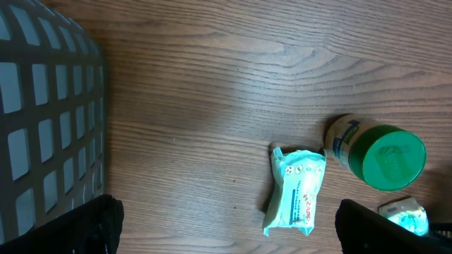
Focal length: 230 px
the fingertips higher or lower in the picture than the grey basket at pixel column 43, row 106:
Lower.
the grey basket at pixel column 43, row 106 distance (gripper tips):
0.125 m.
